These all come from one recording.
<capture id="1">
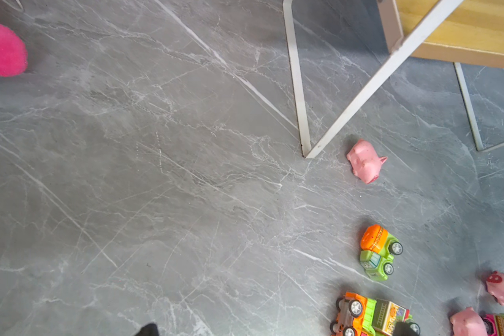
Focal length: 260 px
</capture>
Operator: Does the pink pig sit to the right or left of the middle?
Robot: right
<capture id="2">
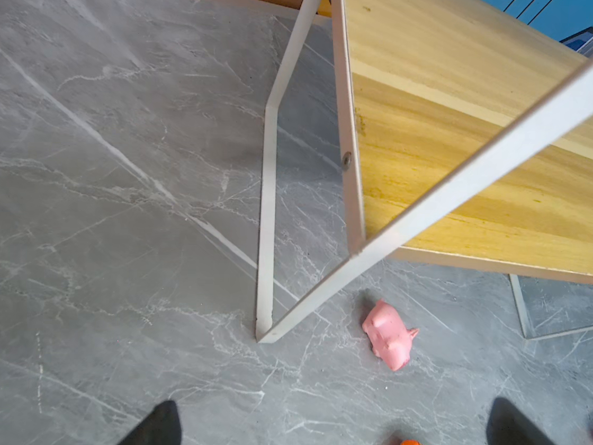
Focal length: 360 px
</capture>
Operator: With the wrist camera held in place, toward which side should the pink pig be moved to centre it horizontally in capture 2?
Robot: left
